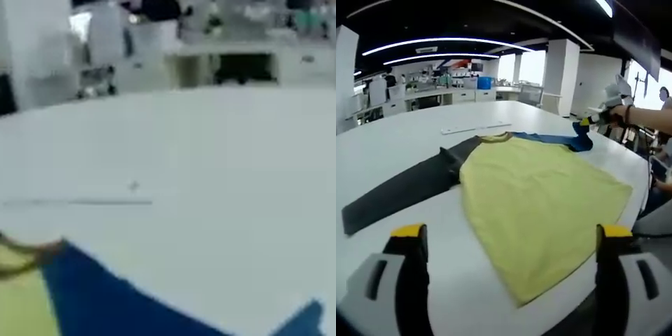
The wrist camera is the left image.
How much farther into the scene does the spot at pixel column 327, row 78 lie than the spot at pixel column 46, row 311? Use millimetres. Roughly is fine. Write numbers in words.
One thousand seven hundred thirty-seven millimetres
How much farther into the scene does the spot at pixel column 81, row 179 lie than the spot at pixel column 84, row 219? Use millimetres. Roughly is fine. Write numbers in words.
One hundred nine millimetres
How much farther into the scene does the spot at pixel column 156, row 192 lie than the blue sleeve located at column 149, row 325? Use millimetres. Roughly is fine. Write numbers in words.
One hundred ninety-three millimetres
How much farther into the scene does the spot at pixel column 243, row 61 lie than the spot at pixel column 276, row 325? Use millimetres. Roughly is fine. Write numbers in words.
Two thousand eight hundred ninety-six millimetres
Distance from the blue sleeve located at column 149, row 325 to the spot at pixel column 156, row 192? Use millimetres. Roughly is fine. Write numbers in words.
Two hundred twelve millimetres
